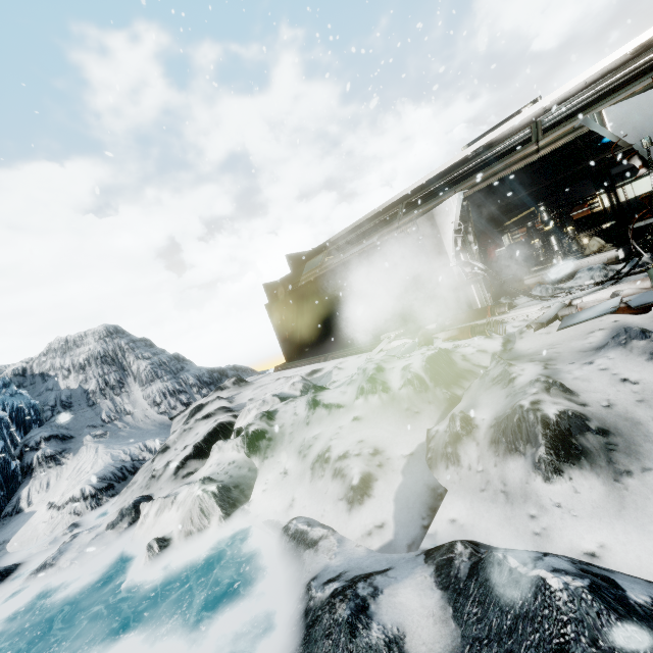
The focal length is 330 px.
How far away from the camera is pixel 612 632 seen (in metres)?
1.57

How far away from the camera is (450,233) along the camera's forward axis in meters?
7.40

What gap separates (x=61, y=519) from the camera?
748cm

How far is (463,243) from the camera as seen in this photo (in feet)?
25.6

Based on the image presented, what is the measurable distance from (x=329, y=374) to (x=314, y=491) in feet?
15.2

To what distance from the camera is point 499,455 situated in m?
3.32

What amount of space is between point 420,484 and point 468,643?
1.74m

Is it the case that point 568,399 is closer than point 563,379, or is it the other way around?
point 568,399

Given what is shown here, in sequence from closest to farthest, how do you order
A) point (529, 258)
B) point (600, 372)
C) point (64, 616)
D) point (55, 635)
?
point (600, 372), point (55, 635), point (64, 616), point (529, 258)

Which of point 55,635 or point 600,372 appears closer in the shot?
point 600,372

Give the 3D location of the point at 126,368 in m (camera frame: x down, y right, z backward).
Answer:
(1.81, -8.58, -13.97)

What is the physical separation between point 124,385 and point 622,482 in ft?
49.9

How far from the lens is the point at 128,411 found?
1252 centimetres

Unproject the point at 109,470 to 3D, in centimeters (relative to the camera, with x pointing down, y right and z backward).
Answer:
(382, -574, -864)

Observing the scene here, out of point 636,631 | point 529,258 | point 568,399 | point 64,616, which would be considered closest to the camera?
point 636,631

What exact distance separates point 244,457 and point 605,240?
1408cm

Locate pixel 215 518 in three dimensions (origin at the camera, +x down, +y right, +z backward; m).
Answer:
(2.89, -1.66, -4.91)

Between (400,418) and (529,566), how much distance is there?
281 cm

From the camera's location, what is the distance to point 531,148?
22.2ft

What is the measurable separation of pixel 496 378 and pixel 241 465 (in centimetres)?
453

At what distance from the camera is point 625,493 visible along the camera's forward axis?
8.34 feet

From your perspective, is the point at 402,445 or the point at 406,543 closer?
the point at 406,543

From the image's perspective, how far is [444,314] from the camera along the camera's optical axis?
26.4 feet
